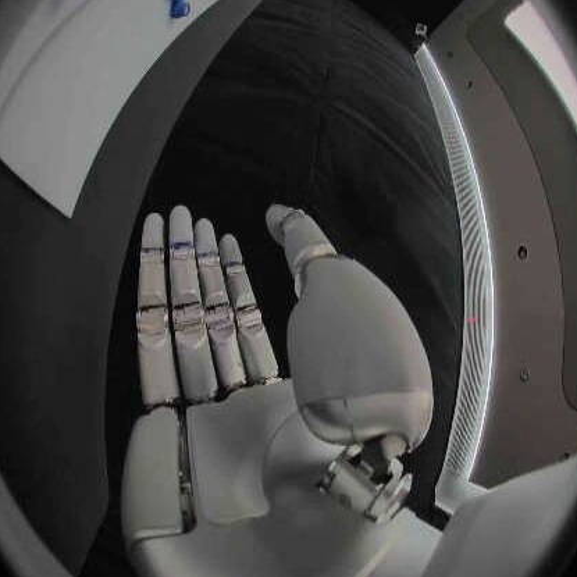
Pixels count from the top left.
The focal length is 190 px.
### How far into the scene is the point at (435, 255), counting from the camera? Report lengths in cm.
98 cm

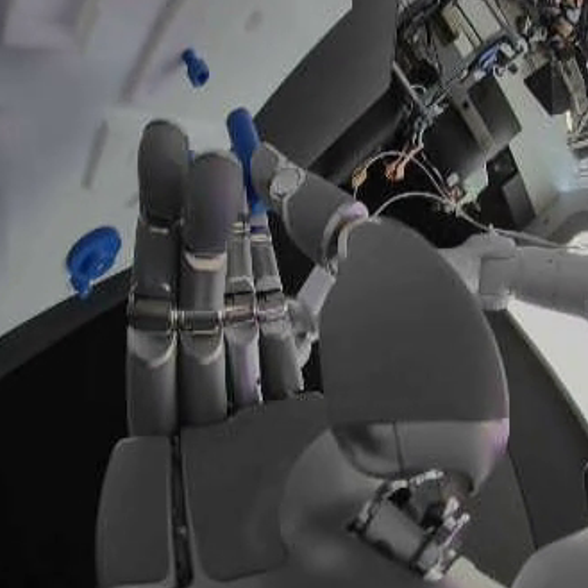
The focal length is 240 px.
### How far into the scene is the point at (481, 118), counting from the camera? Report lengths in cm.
77 cm

